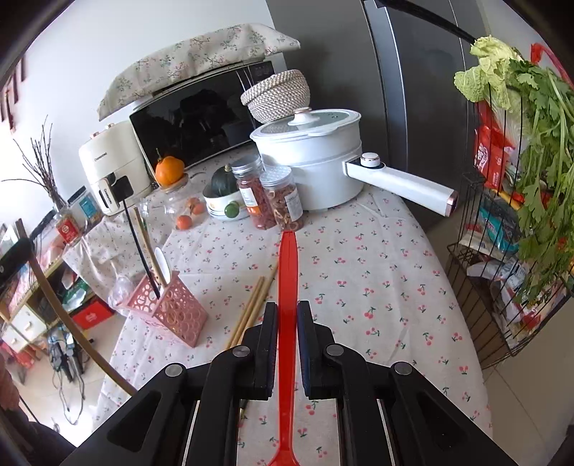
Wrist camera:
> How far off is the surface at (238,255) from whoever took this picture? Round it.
From the lens, the surface at (238,255) is about 42 cm away.
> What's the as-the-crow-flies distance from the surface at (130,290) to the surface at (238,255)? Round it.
Straight-line distance, the surface at (130,290) to the surface at (238,255): 52 cm.
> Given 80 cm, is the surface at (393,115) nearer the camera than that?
Yes
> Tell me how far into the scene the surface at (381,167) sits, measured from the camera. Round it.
From where the picture was taken, the surface at (381,167) is about 33 cm away.
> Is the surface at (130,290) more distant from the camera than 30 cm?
Yes
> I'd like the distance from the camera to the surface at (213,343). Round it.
The surface at (213,343) is at a depth of 29 cm.
